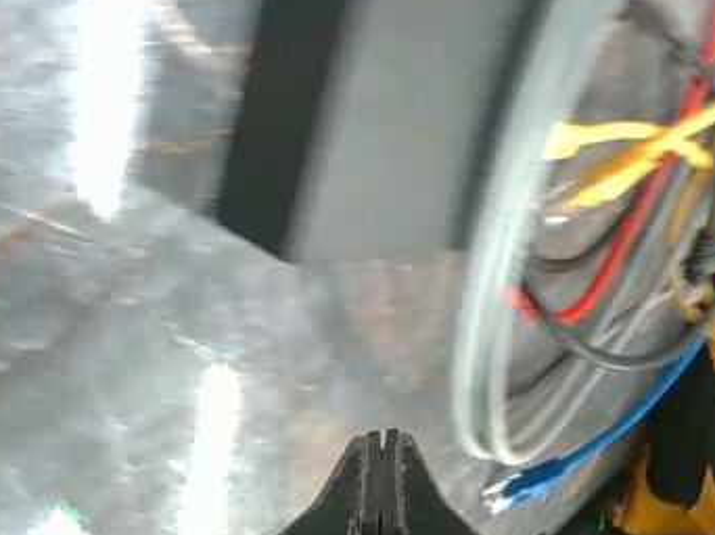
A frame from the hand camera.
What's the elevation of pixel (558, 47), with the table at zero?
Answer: Approximately 1.5 inches
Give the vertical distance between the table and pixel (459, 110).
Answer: Approximately 1.1 inches
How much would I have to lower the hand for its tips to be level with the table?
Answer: Approximately 2.7 inches
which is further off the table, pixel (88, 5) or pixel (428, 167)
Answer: Pixel (428, 167)
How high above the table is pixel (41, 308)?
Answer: Approximately 0.0 inches
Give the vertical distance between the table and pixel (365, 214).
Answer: Approximately 1.1 inches
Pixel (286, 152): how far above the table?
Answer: Approximately 0.8 inches
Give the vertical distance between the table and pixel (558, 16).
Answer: Approximately 1.5 inches
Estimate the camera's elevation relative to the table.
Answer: Approximately 5.1 inches
